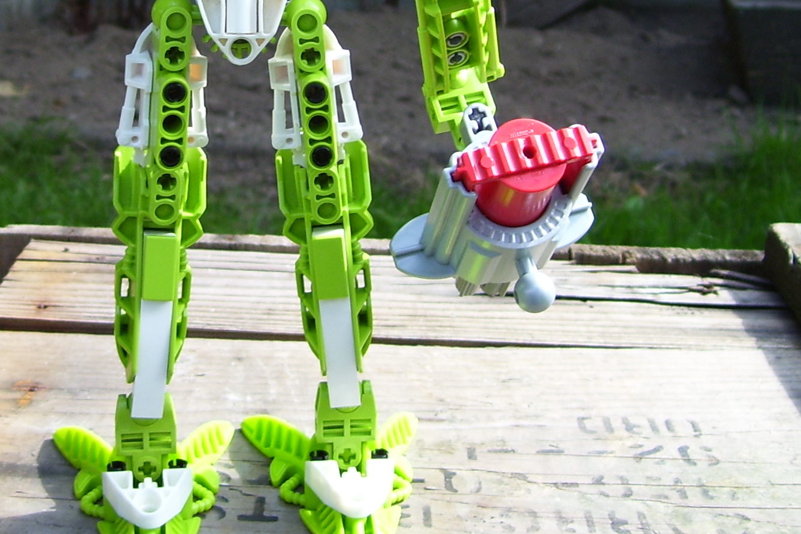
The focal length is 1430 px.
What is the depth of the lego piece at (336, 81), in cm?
36.0
